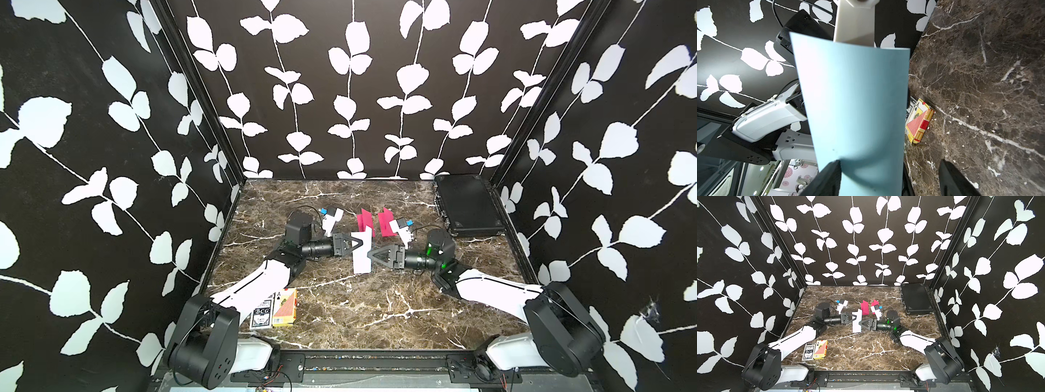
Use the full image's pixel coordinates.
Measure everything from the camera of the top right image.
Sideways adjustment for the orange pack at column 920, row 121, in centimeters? Looks like 8.7 centimeters right.
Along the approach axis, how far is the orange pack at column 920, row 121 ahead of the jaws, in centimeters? 24.8 centimeters.
